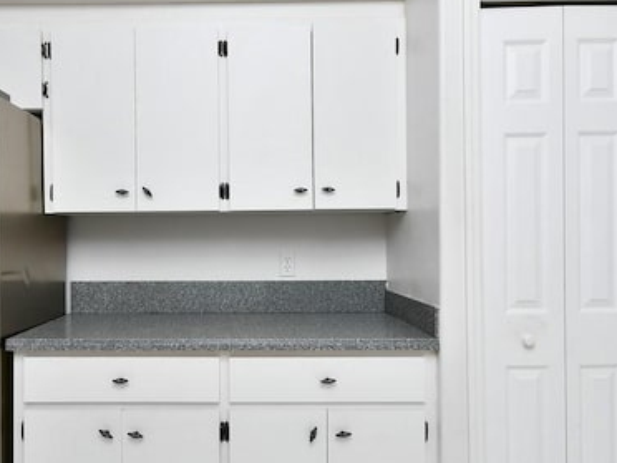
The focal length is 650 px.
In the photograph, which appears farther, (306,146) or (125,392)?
(306,146)

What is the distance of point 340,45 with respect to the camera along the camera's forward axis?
8.59 ft

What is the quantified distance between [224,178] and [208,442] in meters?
1.01

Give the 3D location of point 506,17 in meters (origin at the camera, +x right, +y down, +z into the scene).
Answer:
(0.64, -0.70, 2.24)

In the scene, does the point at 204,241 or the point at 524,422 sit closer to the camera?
the point at 524,422

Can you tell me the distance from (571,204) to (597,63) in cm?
47

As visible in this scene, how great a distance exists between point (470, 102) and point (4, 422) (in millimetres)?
1868

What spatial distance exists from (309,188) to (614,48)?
112 centimetres

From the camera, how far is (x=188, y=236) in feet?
9.37

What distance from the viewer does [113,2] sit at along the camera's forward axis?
8.51 ft

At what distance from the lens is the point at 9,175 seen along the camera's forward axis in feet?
7.05

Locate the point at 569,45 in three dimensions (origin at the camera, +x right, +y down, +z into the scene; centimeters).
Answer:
(84, -60, 225)

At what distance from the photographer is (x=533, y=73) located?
2.24 meters

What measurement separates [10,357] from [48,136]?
890mm

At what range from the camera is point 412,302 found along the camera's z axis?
98.2 inches

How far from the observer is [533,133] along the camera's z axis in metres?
2.23

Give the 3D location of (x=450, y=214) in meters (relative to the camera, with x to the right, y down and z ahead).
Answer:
(0.45, -0.05, 2.18)

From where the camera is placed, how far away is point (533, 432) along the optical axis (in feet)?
7.29

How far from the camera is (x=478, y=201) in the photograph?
2.18 metres

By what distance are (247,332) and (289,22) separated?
124 centimetres

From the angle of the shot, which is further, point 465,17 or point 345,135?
point 345,135
